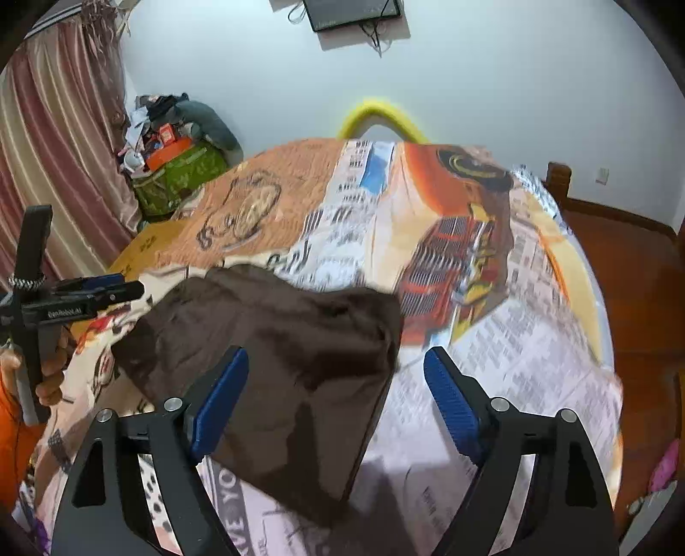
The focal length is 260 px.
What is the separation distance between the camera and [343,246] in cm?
28.3

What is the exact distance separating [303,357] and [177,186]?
4.944 feet

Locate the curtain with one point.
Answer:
(56, 150)

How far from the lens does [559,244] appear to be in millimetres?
273

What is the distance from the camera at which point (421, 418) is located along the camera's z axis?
5.99 inches

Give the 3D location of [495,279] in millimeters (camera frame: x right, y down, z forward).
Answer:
(171, -4, 243)

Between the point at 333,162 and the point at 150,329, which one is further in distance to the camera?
the point at 333,162

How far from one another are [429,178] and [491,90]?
92.9 cm

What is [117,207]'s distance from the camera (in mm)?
1291

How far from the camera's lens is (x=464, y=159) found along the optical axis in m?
0.416

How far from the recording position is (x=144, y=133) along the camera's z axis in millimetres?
1227

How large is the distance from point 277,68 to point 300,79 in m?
0.145

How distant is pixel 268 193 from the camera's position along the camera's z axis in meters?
0.519

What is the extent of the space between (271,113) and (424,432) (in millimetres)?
1557

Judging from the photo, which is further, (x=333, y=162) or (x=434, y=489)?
(x=333, y=162)

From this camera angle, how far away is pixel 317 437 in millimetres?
146

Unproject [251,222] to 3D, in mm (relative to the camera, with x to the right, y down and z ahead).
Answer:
(-165, -122, 499)

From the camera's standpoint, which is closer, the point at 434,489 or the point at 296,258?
the point at 434,489
